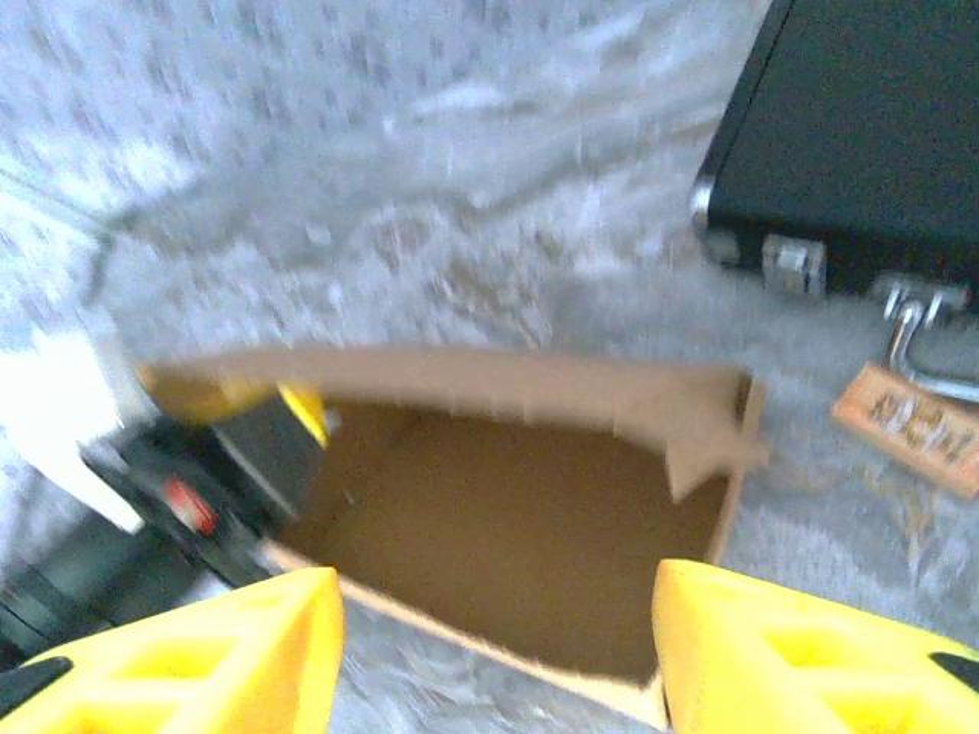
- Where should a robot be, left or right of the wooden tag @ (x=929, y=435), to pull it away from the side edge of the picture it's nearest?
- Left.
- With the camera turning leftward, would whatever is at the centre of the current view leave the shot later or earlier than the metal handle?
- Later.
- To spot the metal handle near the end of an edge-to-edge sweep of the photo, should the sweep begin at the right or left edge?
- Left.
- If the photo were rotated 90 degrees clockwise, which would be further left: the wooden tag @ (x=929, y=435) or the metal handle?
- The wooden tag.
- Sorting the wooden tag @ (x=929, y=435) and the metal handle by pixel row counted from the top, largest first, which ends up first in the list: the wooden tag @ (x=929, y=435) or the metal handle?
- The wooden tag.
